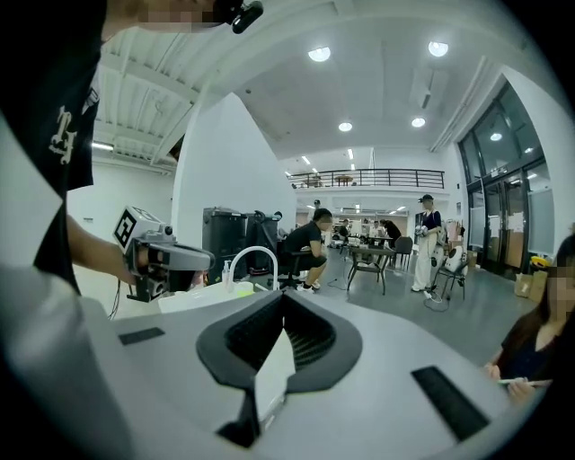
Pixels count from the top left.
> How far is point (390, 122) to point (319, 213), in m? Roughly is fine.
6.4 m
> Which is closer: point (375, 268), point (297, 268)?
point (297, 268)
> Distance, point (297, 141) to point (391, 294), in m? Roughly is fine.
7.8 m
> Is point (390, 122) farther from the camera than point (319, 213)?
yes
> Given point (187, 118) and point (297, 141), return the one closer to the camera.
point (187, 118)
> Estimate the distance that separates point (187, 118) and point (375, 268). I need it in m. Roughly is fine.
3.6 m
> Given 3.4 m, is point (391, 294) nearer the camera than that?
yes
